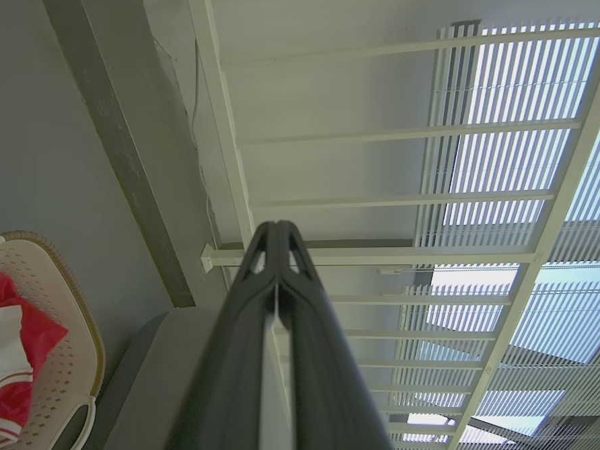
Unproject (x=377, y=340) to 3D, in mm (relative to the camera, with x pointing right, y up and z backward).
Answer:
(294, -442, -1316)

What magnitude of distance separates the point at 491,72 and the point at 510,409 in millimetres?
1573

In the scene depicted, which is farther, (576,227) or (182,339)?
(576,227)

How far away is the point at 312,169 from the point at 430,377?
0.99 metres

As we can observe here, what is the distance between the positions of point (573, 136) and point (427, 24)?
43.0 cm

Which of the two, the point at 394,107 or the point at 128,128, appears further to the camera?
the point at 394,107

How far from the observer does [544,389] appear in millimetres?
1534

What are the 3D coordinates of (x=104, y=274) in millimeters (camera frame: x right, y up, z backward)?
(-418, -107, -665)

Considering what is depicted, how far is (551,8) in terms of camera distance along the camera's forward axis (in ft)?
2.46

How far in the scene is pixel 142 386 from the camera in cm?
59.1

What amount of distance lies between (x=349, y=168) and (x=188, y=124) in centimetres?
50.3

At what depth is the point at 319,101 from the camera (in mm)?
910

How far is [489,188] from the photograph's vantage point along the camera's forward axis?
928mm

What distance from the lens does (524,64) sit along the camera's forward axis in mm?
795

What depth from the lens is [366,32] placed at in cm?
80.2

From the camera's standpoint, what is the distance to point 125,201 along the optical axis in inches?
29.13

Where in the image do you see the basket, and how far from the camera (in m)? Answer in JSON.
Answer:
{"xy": [87, 348], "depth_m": 0.459}
